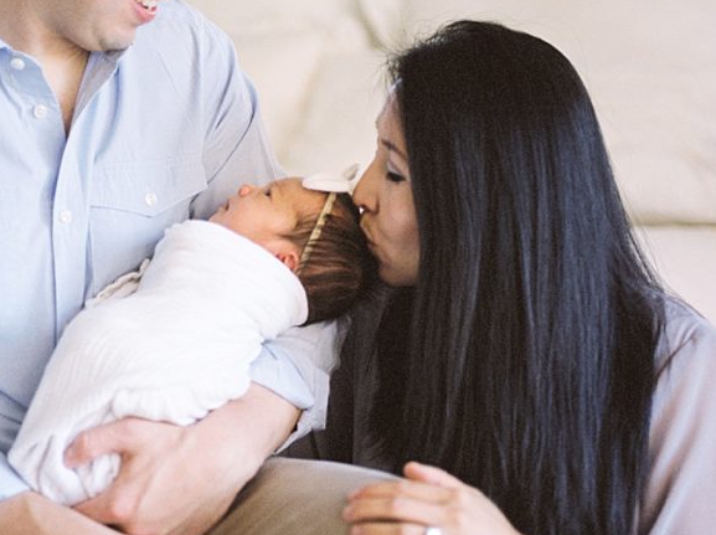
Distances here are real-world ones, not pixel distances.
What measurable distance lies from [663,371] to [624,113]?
3.54ft

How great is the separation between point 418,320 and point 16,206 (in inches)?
14.3

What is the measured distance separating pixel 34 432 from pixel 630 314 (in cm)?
49

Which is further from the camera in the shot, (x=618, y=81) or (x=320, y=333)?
(x=618, y=81)

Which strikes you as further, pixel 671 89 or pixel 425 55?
pixel 671 89

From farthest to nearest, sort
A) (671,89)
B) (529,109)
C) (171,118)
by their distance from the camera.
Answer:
1. (671,89)
2. (171,118)
3. (529,109)

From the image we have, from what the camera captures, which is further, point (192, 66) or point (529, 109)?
point (192, 66)

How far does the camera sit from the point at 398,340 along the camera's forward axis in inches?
50.4

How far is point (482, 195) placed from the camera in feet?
3.67

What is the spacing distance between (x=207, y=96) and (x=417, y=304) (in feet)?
1.17

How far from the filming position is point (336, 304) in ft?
4.21

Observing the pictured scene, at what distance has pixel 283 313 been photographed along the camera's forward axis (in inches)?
46.9

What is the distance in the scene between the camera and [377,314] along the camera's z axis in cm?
132

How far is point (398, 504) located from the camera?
0.96m

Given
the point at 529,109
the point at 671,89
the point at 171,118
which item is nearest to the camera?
the point at 529,109

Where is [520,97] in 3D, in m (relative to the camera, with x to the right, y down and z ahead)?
(0.13, -0.14, 1.12)

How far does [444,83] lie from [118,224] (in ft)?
1.10

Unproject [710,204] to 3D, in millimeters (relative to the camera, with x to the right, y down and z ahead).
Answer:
(530, -96, 2137)

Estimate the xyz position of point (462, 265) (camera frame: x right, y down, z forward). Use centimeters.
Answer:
(8, 0, 113)

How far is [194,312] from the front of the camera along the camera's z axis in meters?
1.11

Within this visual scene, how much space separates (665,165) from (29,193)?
1199mm

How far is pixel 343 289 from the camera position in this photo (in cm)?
127

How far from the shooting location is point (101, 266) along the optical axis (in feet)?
4.08
